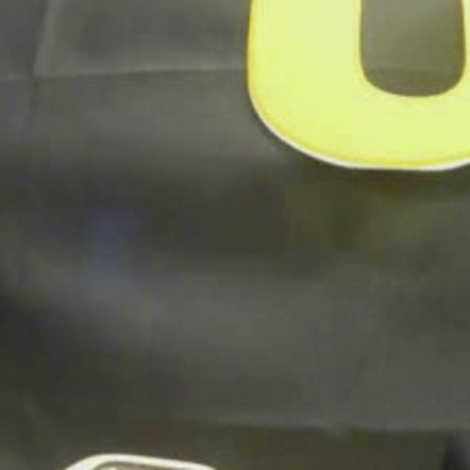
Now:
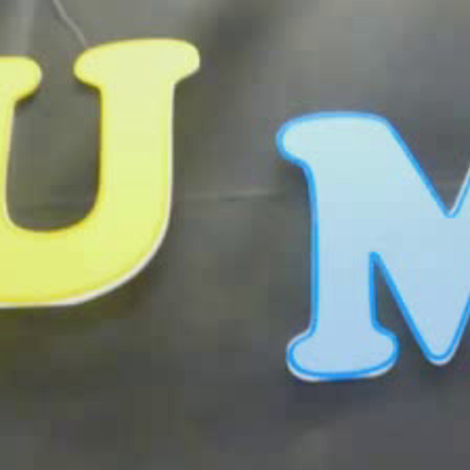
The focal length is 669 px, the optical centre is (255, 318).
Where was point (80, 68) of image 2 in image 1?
out of view
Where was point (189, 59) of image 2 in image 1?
out of view
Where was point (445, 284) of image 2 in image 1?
out of view
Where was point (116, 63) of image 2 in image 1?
out of view
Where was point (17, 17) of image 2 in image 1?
out of view
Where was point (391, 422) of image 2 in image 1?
out of view
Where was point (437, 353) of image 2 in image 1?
out of view
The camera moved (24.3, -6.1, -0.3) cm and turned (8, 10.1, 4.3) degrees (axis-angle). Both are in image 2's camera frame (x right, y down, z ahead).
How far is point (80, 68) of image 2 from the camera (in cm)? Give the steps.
In image 1: out of view, so can't triangulate
Depth by eye ≈ 70.4 cm
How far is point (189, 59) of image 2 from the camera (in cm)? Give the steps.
In image 1: out of view, so can't triangulate
Depth by eye ≈ 70.9 cm
